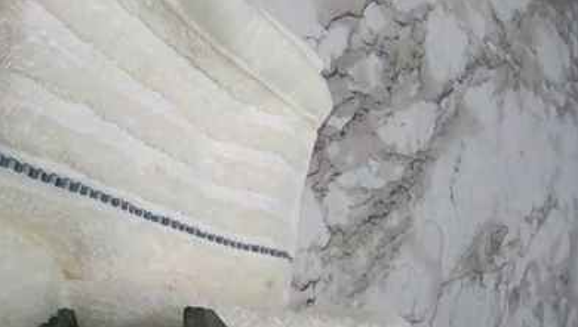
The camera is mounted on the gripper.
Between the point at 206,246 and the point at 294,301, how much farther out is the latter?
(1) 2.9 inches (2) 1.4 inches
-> 1
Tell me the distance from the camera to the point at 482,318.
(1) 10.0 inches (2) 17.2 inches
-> 2
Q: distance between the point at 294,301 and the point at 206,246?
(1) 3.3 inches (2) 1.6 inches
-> 1
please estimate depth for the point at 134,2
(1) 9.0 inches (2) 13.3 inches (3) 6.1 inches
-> 3
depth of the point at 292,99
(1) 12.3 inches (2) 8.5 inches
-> 2
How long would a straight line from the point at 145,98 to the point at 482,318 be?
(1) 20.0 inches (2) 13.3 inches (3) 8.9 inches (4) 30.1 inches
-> 2
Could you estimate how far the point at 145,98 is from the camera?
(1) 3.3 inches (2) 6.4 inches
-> 2
